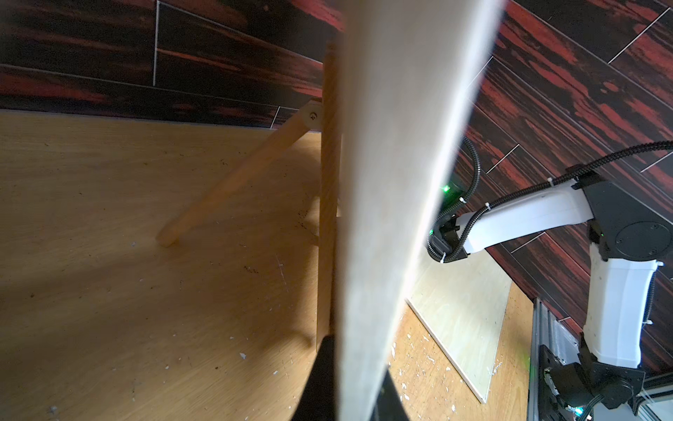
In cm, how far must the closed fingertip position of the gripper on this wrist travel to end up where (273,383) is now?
20.6

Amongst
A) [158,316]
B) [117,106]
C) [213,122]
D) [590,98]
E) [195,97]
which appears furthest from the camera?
[590,98]

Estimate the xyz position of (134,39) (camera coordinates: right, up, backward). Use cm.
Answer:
(-26.3, 20.3, -29.4)

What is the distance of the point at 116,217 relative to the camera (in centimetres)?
26.7

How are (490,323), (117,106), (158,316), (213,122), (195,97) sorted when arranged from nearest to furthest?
(158,316)
(117,106)
(195,97)
(213,122)
(490,323)

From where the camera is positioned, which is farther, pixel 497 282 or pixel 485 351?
pixel 497 282

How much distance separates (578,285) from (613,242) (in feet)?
1.542

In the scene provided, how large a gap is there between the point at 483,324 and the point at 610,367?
18.9 centimetres

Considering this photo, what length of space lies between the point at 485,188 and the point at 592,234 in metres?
0.414

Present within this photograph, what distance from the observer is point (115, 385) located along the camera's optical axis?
0.629 ft

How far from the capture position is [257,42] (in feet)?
1.276

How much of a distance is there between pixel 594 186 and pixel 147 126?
0.648 meters

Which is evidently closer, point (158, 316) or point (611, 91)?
point (158, 316)

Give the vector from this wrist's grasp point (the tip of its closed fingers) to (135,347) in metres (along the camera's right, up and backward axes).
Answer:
(-0.187, -0.062, -0.116)

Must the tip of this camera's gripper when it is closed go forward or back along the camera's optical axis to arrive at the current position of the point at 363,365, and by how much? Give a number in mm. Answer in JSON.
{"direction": "back", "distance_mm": 36}

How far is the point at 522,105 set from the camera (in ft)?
2.128

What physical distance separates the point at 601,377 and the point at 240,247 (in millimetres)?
644

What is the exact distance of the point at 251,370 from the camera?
0.245 meters

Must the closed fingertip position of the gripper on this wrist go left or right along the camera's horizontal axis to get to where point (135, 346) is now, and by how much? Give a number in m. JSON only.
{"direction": "left", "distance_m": 0.188}

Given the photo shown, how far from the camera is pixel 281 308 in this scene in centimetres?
30.2

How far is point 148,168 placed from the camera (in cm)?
32.4

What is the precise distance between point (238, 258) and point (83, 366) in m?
0.153

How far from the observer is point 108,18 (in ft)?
0.882

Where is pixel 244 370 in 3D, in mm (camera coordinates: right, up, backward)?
(-102, -151, -242)

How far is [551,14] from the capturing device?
576 mm

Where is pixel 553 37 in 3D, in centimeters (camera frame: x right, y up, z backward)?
(51.7, 40.8, -58.3)
